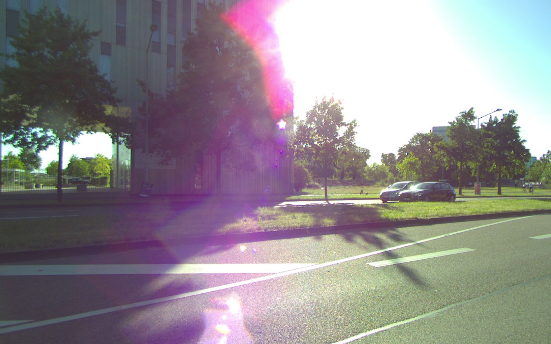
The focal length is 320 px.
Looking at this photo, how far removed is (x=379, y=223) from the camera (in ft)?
31.7

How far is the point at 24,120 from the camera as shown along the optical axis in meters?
18.2

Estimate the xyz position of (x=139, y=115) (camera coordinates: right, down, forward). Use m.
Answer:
(-9.33, -3.74, 22.17)

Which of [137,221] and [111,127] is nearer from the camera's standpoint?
[137,221]

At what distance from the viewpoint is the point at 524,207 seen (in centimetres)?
1509

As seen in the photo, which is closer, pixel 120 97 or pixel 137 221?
pixel 137 221

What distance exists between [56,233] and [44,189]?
23.3 meters

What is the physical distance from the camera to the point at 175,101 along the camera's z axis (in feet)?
66.3

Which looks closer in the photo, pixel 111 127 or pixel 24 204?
pixel 24 204

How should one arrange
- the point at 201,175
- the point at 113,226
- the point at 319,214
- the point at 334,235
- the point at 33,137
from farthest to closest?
1. the point at 201,175
2. the point at 33,137
3. the point at 319,214
4. the point at 334,235
5. the point at 113,226

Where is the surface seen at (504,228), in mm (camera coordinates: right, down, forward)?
(6673, 1592, 9528)

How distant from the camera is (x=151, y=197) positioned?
77.1 feet

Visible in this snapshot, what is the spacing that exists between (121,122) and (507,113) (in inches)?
1843

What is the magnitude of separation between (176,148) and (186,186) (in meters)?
8.27

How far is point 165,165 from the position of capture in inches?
1108

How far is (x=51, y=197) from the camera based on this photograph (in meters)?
21.3

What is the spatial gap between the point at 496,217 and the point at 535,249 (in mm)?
5645

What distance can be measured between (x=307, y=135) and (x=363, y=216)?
18.4m

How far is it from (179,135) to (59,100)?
700 cm

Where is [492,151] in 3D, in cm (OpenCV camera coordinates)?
(2972, -272, 4505)

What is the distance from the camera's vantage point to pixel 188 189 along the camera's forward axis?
29285 mm

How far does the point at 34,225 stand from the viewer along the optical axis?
712 cm

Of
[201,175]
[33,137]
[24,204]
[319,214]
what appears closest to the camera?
[319,214]
